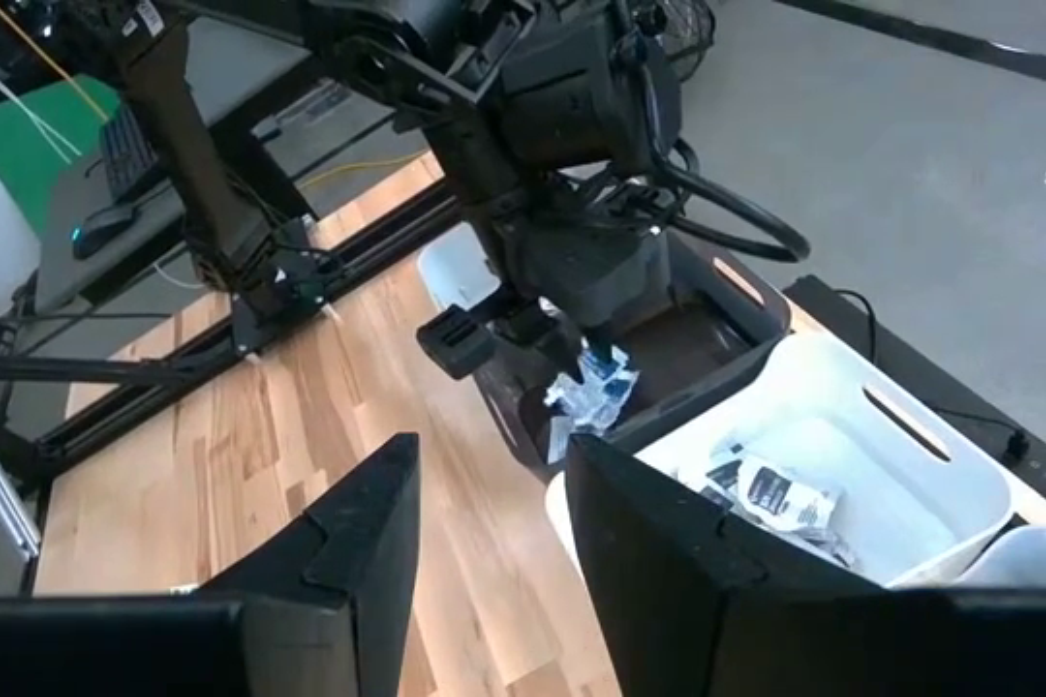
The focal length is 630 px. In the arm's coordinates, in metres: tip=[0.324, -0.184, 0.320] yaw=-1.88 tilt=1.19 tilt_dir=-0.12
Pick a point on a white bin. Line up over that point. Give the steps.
White bin: at (922, 512)
Going straight down, the gripper lands: below the image
Error right in the image ≈ 0.138 m
Error up in the image ≈ 0.119 m
Image right, in the arm's axes = (cos(yaw), sin(yaw)) = (cos(-1.88), sin(-1.88)) = (-0.304, -0.953)
Image up, in the arm's axes = (-sin(yaw), cos(yaw)) = (0.953, -0.304)
Move = error right × image right + error up × image up = 0.138 × (-0.304, -0.953) + 0.119 × (0.953, -0.304) = (0.071, -0.168) m
New position = tip + move = (0.324, -0.184) + (0.071, -0.168) = (0.395, -0.352) m
Length of the move = √(0.071² + (-0.168)²) = 0.182 m
Lined up before the move (within 0.02 m)? 0.182 ≥ 0.02, so no
